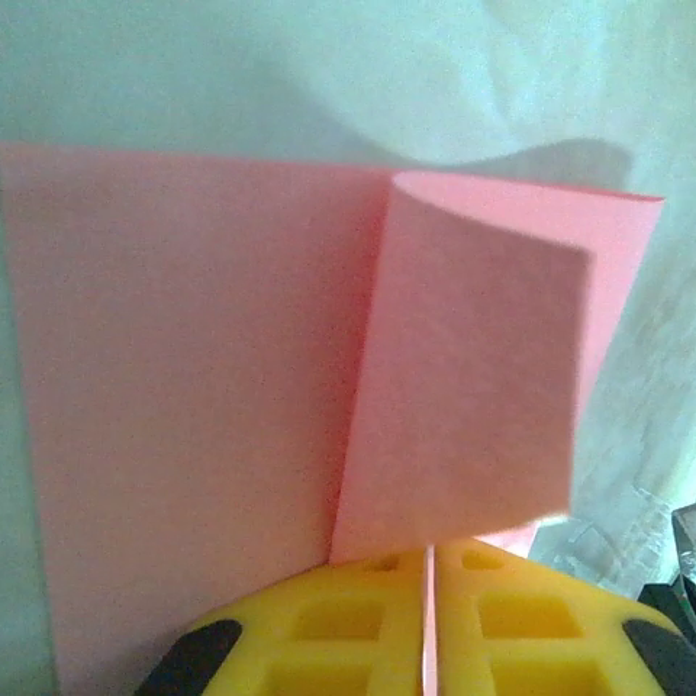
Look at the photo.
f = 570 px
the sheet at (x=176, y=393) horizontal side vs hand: left
